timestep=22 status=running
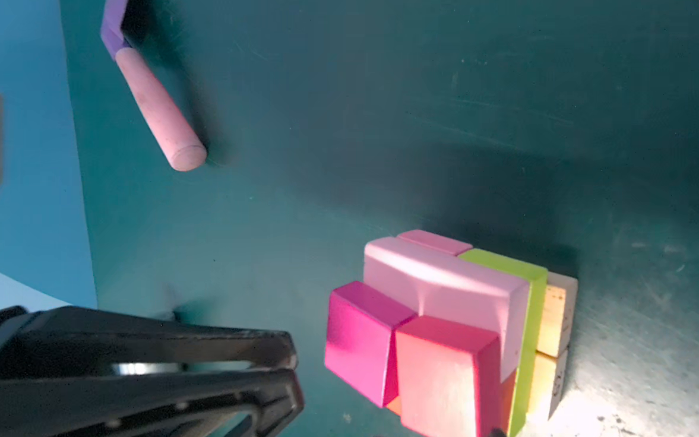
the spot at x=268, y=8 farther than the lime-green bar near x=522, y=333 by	13.0 cm.
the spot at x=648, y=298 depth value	11.8 cm.
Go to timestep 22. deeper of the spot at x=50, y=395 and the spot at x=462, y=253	The spot at x=462, y=253.
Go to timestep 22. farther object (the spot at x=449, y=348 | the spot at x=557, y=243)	The spot at x=557, y=243.
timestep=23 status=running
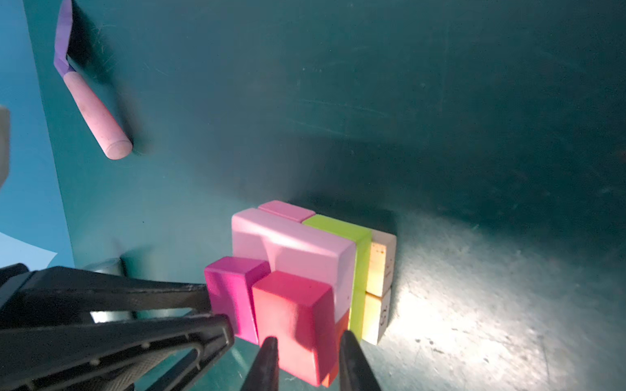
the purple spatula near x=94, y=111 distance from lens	26.6 cm.
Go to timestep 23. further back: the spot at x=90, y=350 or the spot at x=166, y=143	The spot at x=166, y=143.
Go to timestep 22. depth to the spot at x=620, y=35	11.6 cm.
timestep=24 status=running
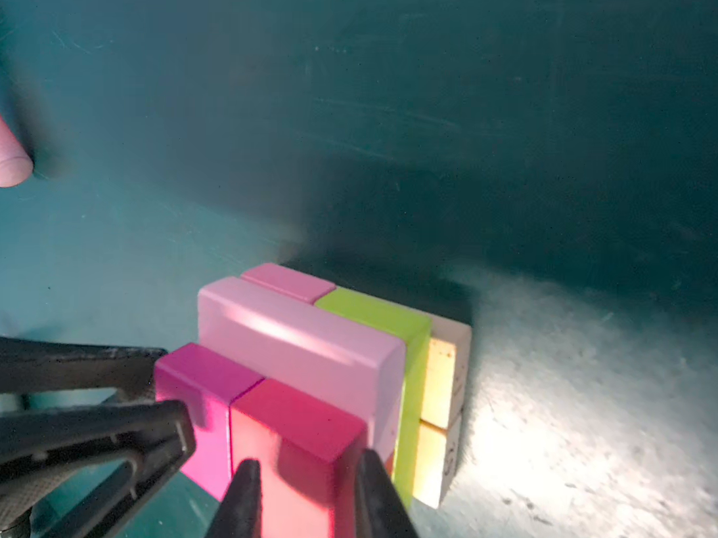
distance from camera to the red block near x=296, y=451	9.9 cm.
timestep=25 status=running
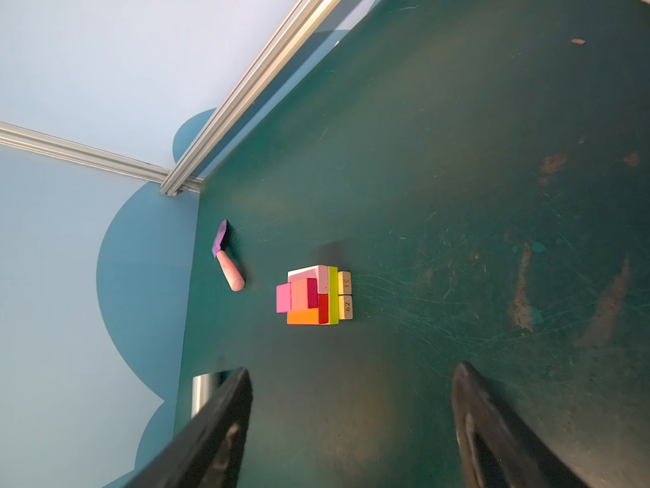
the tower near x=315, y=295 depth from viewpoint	30.4 cm.
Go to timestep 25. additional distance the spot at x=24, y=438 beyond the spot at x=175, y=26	20.3 cm.
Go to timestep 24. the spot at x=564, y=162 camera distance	11.4 cm.
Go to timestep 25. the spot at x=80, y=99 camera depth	57.0 cm.
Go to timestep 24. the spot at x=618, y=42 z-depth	10.3 cm.
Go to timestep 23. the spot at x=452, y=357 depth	13.1 cm.
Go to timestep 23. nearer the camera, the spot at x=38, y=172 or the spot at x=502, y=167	The spot at x=502, y=167.
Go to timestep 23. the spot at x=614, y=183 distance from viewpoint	9.1 cm.
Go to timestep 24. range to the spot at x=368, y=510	8.2 cm.
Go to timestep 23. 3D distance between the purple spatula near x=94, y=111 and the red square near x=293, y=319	29.6 cm.
